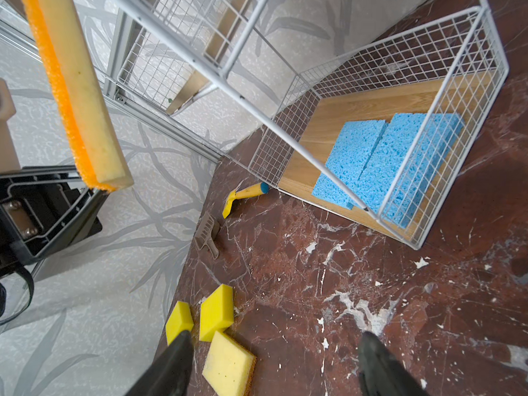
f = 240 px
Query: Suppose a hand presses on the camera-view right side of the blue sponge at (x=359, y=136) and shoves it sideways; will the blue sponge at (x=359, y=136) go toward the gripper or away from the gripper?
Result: Toward the gripper
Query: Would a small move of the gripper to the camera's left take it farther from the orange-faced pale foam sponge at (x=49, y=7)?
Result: No
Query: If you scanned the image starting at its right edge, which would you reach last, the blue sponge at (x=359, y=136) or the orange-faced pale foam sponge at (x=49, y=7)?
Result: The orange-faced pale foam sponge
